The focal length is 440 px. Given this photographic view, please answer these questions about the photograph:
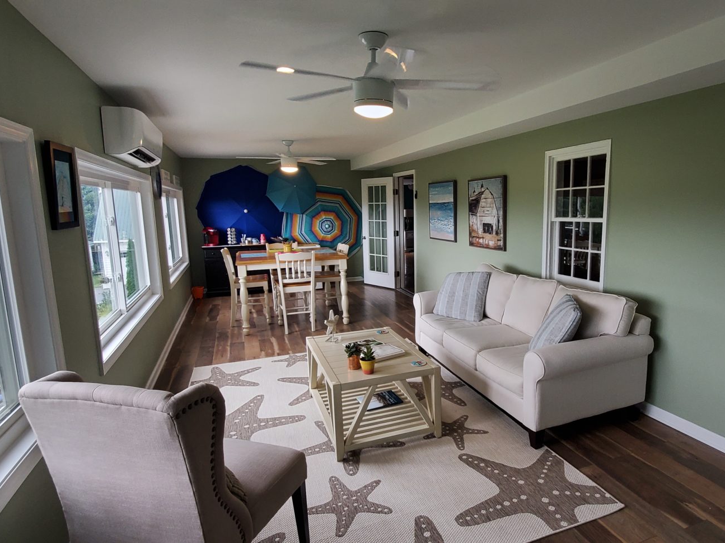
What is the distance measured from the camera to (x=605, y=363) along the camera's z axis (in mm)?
2489

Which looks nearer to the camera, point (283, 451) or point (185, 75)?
point (283, 451)

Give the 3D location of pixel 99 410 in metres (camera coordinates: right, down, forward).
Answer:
(-0.69, 0.38, 1.33)

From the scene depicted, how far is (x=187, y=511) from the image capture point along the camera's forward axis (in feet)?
4.50

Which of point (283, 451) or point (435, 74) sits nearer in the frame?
point (283, 451)

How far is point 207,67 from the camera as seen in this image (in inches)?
107

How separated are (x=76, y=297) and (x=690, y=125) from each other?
346cm

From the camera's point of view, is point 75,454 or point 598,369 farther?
point 598,369

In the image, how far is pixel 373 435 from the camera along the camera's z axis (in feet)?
8.71

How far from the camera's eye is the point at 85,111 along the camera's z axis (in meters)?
2.83

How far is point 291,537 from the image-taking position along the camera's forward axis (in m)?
2.01

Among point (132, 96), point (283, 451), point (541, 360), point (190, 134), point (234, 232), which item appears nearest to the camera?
point (283, 451)

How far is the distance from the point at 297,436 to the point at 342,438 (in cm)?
44

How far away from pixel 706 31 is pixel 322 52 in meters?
1.89

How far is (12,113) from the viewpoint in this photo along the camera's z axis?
1.95 m

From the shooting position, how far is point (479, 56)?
2.39 meters

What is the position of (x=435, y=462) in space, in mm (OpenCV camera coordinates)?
(423, 1069, 2444)

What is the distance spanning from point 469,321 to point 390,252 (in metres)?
3.75

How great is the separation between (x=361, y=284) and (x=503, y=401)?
17.8 feet

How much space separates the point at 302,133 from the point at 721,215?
13.3ft

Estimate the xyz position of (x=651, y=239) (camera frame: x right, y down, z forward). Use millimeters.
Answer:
(1931, -216, 2700)

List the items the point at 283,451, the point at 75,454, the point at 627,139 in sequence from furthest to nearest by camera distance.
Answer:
the point at 627,139 → the point at 283,451 → the point at 75,454

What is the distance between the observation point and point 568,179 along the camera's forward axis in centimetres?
346
